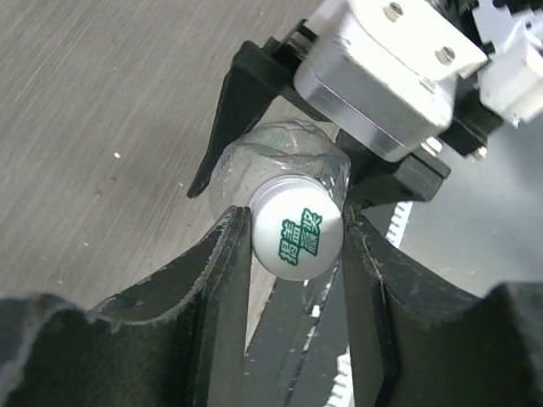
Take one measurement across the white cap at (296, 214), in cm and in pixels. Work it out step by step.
True size ≈ 3.4 cm
Endpoints: (294, 176), (300, 280)
Size in the image = √((300 − 294)² + (280 − 176)²) = 104 px
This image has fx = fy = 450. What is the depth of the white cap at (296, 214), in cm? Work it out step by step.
Distance = focal length × true size / size in the image = 450 × 3.4 / 104 = 14.7 cm
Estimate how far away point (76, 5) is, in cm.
40.7
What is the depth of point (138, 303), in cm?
6.9
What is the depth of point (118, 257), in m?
0.38
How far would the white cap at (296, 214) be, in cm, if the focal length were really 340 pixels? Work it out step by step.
Distance = focal length × true size / size in the image = 340 × 3.4 / 104 = 11.1 cm
